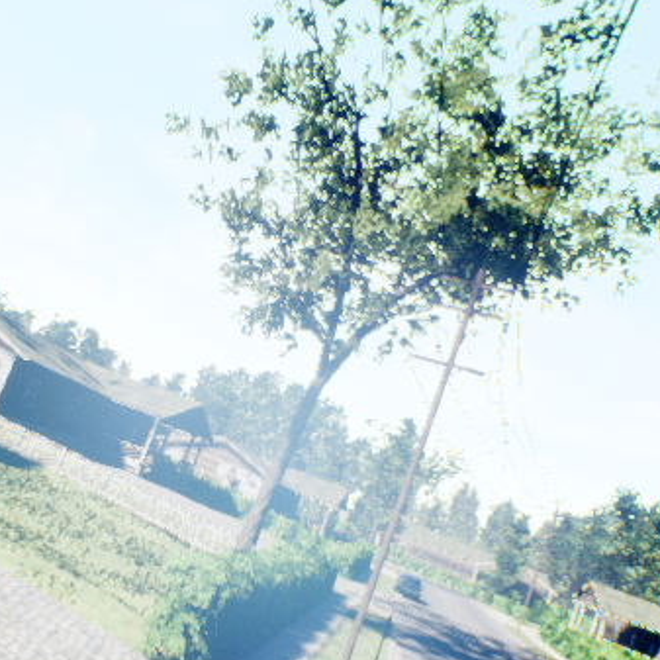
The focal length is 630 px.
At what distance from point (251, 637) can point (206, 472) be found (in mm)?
43002

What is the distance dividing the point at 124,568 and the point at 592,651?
122ft

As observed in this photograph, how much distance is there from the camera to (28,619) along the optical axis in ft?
31.8

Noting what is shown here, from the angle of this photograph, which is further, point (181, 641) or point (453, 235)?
point (453, 235)

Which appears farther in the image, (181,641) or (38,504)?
(38,504)

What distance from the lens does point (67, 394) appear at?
3857 centimetres

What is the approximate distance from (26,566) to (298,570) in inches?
324

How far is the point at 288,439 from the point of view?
23575 millimetres

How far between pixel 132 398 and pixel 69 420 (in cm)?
480

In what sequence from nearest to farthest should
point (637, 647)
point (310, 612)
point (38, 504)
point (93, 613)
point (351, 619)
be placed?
point (93, 613) → point (38, 504) → point (310, 612) → point (351, 619) → point (637, 647)

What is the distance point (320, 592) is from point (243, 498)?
91.5ft

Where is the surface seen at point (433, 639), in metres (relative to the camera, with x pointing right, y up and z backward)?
(4.80, -14.69, -29.02)

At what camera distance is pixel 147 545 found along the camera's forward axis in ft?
71.5

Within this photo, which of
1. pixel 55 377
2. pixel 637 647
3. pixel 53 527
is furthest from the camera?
pixel 637 647

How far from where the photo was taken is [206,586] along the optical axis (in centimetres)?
1074

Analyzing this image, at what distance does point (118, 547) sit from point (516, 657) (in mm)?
26145

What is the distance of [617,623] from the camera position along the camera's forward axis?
6851 centimetres

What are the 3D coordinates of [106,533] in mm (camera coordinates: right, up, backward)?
(-7775, -7110, -20282)

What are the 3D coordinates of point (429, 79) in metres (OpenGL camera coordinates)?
(2.75, 7.22, -20.07)

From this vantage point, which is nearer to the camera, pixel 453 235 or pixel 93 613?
pixel 93 613

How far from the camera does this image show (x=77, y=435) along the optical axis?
40.9 m

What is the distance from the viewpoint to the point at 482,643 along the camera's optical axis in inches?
1397

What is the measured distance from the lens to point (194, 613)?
1058 centimetres
